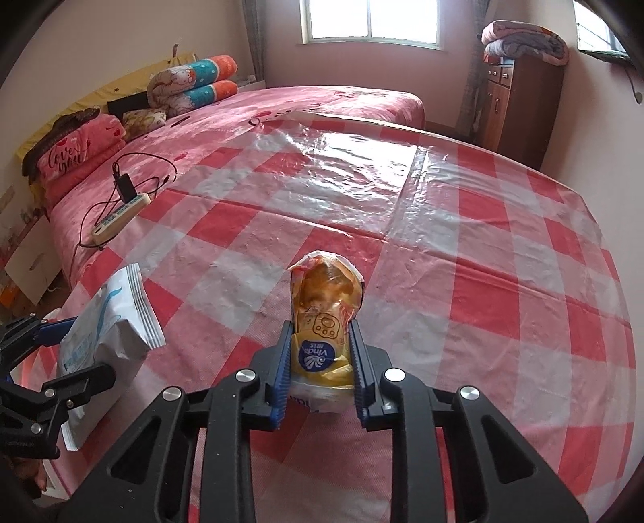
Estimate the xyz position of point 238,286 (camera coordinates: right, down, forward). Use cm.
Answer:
(-5.9, 1.4, 16.5)

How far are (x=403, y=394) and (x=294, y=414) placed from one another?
6.8 cm

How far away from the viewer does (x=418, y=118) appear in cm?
110.9

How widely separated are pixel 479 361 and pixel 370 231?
0.407 ft

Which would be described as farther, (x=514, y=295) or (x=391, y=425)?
(x=514, y=295)

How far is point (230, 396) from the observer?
0.066 meters

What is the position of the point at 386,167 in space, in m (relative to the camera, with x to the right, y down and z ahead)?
(0.069, -0.110, 0.255)

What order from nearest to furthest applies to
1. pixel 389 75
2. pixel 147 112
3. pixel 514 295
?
pixel 514 295
pixel 147 112
pixel 389 75

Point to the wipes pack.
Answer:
(109, 330)

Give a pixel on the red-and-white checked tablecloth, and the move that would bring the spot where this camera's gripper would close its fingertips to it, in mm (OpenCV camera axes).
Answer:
[463,249], offset (108, -50, 44)

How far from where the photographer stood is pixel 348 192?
0.227 meters

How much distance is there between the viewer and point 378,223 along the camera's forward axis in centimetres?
19.7

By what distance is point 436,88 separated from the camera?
5.593ft

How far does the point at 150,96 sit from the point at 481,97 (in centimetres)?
276.5

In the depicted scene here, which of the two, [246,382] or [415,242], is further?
[415,242]

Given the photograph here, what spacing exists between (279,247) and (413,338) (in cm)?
11.6

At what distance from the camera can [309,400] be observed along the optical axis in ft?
0.310

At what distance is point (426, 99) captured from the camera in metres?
1.836

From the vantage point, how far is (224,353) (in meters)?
0.134

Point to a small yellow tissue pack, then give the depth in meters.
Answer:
(326, 289), 0.117 meters
